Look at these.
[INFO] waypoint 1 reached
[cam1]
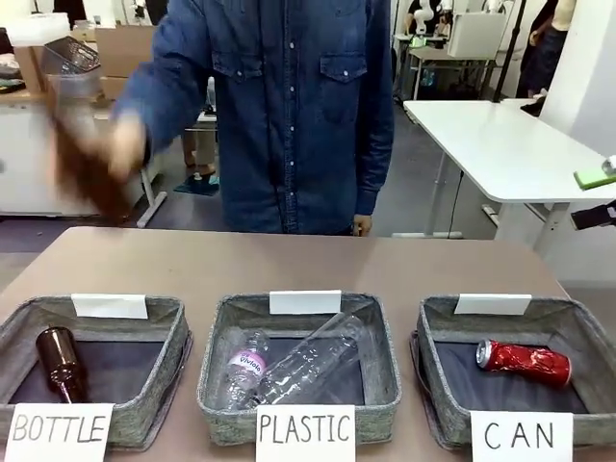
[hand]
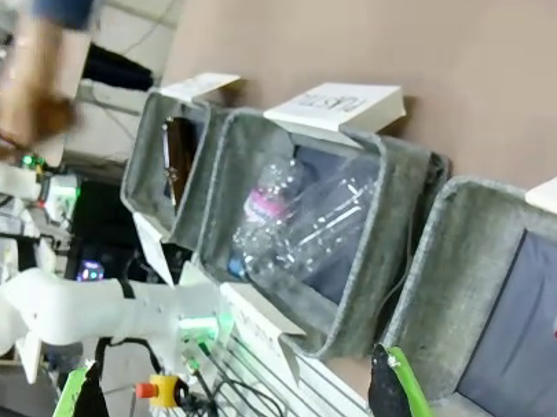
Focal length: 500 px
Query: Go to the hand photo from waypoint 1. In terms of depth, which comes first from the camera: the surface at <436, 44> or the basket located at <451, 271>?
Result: The basket located at <451, 271>
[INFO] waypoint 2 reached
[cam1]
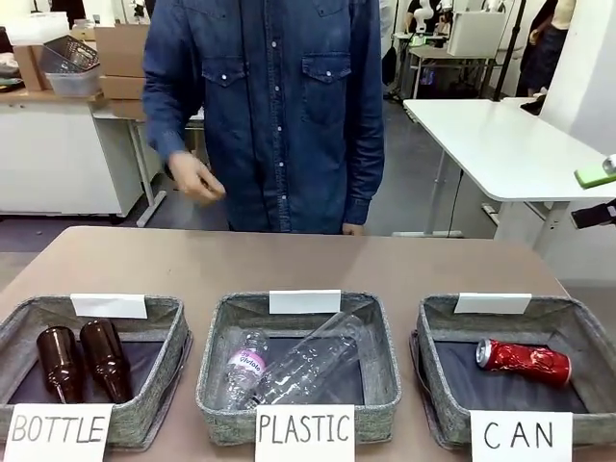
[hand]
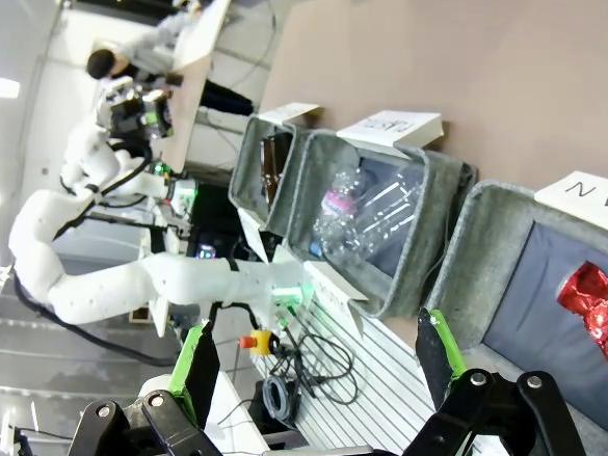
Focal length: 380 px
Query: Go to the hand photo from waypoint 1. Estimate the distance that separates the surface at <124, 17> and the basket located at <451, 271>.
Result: 290.8 centimetres
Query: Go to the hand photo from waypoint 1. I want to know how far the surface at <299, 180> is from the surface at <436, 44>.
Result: 24.9 centimetres
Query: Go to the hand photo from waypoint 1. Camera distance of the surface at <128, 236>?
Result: 214.0 centimetres
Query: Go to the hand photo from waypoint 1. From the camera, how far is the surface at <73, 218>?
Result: 190.1 centimetres
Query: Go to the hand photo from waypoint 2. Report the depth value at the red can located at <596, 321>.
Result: 27.1 centimetres
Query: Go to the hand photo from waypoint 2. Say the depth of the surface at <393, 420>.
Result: 68.1 centimetres
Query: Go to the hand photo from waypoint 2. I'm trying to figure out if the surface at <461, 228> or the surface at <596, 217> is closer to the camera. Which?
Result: The surface at <596, 217>
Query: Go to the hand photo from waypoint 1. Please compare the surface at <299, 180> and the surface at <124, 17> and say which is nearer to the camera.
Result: The surface at <299, 180>
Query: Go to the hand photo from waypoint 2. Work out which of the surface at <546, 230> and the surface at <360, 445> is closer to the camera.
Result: The surface at <546, 230>
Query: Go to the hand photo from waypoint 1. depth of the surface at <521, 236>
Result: 40.5 centimetres
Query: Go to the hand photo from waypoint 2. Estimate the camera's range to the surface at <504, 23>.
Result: 42.7 centimetres
